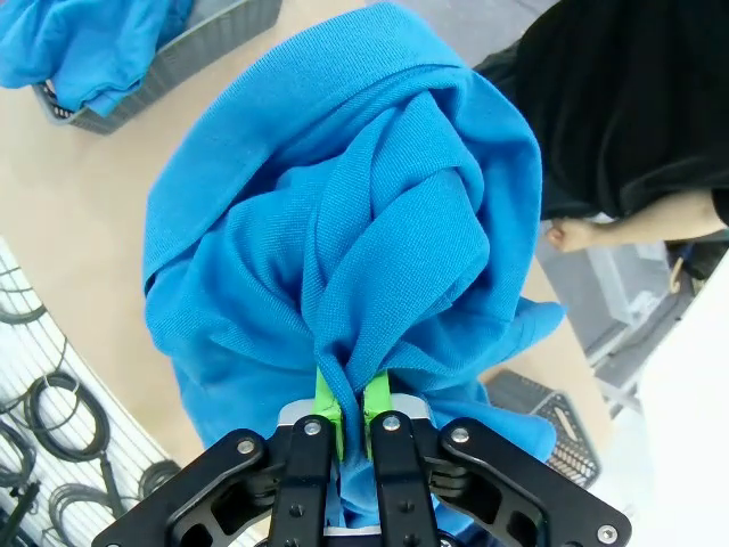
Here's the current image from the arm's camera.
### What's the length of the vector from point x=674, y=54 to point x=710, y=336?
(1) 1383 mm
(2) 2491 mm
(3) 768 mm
3

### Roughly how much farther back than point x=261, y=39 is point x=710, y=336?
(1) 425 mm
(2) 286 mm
2

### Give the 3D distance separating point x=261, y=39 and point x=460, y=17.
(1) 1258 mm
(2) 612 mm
1

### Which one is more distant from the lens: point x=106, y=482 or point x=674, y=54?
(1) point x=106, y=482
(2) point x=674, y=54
1

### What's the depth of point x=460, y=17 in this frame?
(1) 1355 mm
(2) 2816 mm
1

